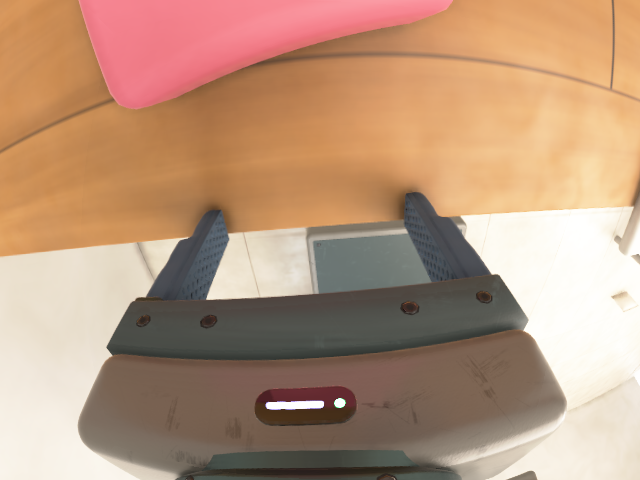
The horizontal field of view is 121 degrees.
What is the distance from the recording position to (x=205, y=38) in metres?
0.073

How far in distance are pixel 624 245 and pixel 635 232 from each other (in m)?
0.017

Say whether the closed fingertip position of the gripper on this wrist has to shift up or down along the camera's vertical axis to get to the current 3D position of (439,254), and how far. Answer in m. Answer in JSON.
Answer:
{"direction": "down", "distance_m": 0.019}

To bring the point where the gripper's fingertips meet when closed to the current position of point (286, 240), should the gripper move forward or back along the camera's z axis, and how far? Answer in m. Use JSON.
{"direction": "forward", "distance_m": 0.885}

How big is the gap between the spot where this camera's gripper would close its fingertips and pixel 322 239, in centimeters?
59.0

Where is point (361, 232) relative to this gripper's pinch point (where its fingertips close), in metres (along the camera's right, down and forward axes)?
(0.106, -0.006, 0.583)

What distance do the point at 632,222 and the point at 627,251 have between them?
0.027 m

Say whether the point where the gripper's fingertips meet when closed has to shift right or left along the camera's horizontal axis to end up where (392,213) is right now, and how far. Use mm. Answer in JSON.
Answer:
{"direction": "right", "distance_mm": 43}

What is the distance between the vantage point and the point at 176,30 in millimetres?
70

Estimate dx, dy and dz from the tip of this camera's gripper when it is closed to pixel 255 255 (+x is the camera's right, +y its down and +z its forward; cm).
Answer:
(-23.0, 6.9, 91.7)

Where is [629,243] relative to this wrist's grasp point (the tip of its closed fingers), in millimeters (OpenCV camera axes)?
(271, 16, 2)

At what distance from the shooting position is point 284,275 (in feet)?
3.715

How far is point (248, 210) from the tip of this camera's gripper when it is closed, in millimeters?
36

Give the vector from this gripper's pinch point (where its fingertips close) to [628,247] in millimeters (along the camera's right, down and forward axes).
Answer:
(272, 19, 4)

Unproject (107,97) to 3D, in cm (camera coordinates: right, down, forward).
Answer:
(-11.2, -7.5, 12.1)

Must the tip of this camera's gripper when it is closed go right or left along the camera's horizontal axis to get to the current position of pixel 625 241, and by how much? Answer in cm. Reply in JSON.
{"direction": "right", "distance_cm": 27.1}

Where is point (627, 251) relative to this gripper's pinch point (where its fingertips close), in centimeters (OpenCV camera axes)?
(27.3, 2.3, 0.5)

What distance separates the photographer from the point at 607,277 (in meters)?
1.233

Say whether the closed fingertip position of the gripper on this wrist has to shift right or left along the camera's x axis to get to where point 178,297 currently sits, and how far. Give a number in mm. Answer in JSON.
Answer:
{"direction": "left", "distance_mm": 49}
